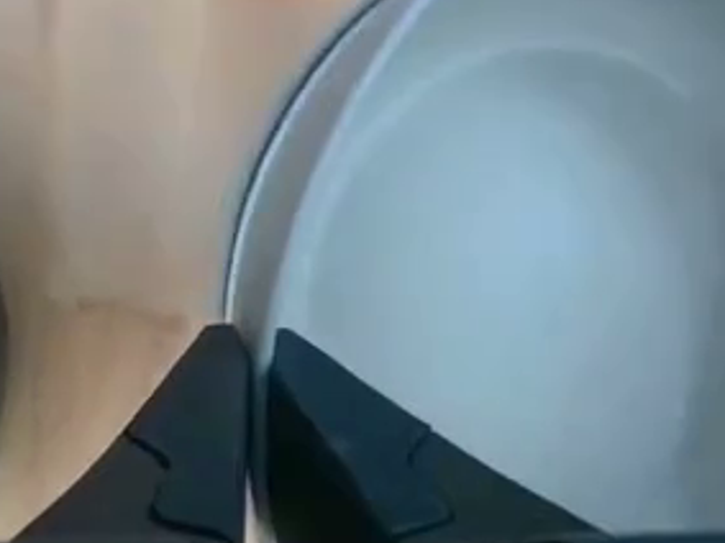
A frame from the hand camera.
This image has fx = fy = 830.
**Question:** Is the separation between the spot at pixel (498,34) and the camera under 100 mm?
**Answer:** No

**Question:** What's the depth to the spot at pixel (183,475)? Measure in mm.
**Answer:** 66 mm

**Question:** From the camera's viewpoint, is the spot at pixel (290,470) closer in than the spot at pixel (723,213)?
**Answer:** Yes

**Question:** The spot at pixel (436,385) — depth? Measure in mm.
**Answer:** 153 mm

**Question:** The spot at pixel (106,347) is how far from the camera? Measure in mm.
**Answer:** 230 mm

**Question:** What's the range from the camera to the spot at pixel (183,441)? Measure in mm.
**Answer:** 72 mm

